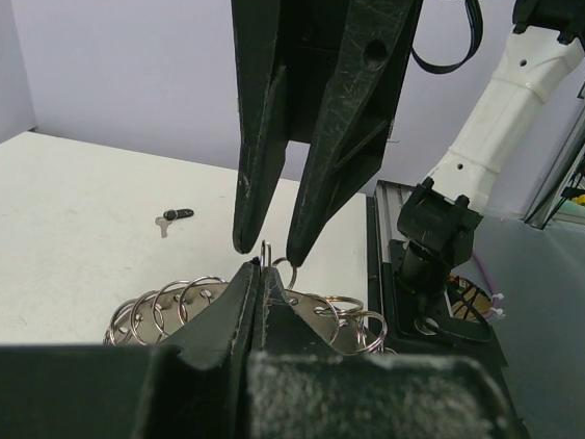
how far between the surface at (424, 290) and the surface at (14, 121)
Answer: 82.4 centimetres
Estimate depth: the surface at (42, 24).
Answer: 74.9 centimetres
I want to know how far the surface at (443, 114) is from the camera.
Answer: 74.1 centimetres
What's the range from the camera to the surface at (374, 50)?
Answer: 14.6 centimetres
